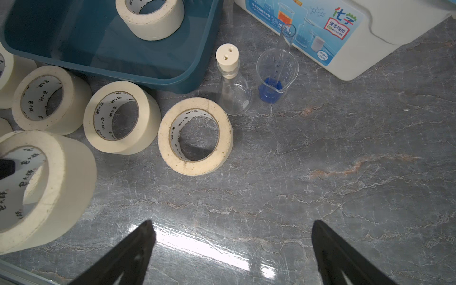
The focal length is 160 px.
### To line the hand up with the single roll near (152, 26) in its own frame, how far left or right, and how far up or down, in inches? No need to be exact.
Move the gripper 6 in left and 5 in up.

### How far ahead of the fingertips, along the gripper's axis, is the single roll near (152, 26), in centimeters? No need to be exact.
The single roll near (152, 26) is 28 cm ahead.

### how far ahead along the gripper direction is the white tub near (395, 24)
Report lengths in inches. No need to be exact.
Around 5 in forward.

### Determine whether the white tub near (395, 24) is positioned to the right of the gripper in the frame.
Yes.

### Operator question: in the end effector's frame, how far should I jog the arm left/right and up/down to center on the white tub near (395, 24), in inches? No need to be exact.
The sideways and vertical offset from the gripper's axis to the white tub near (395, 24) is 7 in right and 4 in up.

